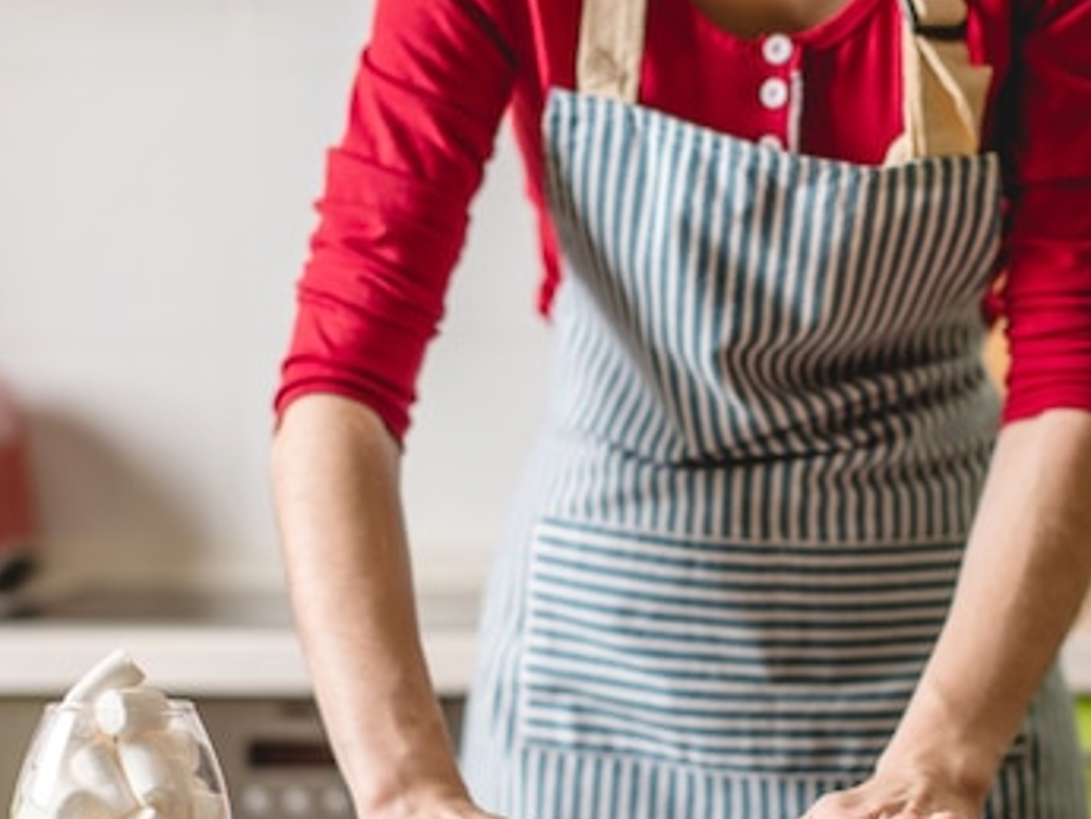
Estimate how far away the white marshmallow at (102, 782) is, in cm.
100.1
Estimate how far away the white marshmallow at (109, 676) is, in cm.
103.6
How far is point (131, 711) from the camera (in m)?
1.011
